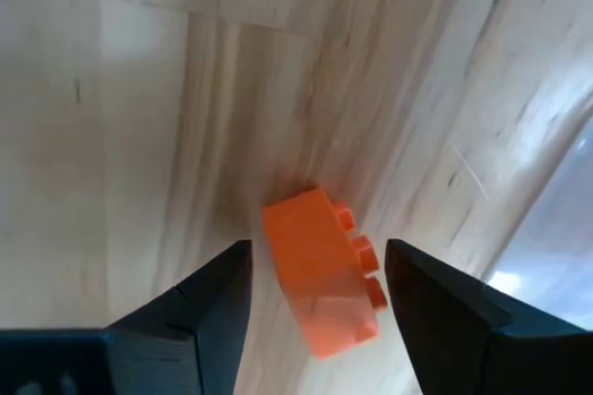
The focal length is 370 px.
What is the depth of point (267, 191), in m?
0.107
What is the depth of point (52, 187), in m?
0.092
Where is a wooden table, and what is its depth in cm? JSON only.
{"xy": [68, 157], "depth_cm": 8.9}
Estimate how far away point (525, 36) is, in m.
0.099
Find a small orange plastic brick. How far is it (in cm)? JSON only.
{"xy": [321, 281], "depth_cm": 9.0}
